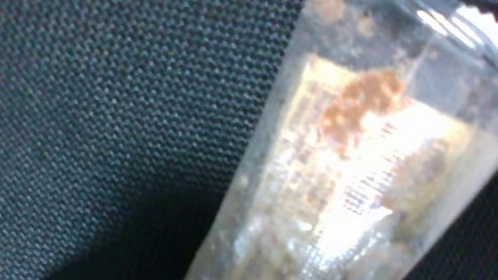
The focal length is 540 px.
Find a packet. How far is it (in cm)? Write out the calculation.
Pixel: (371, 149)
Edges: (231, 185), (412, 267)
Size in pixels = sqrt((412 - 231)**2 + (267 - 185)**2) = 199 px
Actual size ~ 3.6 cm
Depth = focal length * actual size / size in pixels = 540 * 3.6 / 199 = 9.8 cm
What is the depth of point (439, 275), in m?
0.13
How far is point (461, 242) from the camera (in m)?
0.13
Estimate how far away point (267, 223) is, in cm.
9.9
